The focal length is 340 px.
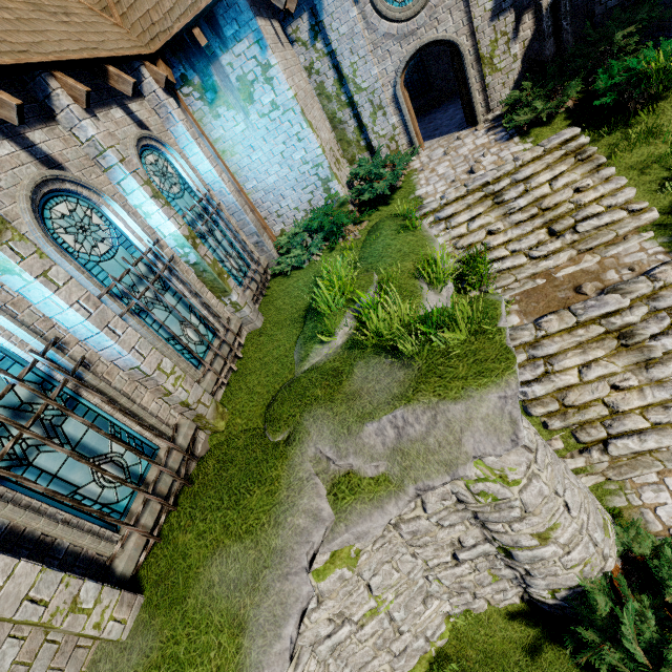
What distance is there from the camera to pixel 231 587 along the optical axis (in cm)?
387

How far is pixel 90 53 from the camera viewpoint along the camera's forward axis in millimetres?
6324

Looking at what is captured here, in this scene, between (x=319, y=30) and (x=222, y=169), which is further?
(x=319, y=30)

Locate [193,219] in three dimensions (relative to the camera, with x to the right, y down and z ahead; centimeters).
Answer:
(-353, -288, 834)

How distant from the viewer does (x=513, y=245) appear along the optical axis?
852 centimetres

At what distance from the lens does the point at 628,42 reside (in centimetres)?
814

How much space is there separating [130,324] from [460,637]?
7.75m

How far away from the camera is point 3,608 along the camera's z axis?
3.16 metres

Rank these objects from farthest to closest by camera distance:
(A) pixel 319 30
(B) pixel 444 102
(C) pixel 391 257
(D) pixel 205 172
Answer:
(B) pixel 444 102, (A) pixel 319 30, (D) pixel 205 172, (C) pixel 391 257

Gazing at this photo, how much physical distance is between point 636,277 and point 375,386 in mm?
6379

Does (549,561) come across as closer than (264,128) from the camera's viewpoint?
Yes

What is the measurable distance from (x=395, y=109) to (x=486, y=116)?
9.95 ft

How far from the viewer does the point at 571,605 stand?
16.8 ft

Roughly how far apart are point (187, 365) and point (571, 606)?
742 cm

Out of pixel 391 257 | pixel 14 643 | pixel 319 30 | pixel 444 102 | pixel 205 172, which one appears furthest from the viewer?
pixel 444 102

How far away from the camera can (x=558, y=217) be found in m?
8.32

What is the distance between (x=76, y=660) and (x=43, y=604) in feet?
3.44

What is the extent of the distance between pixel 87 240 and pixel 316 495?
217 inches

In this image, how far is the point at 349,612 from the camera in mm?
4852

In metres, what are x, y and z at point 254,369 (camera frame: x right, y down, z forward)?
(-1.78, 0.72, 7.34)

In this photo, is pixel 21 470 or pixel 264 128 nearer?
pixel 21 470

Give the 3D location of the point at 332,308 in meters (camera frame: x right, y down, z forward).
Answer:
(-0.07, -0.57, 6.83)

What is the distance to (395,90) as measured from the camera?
10.9 m
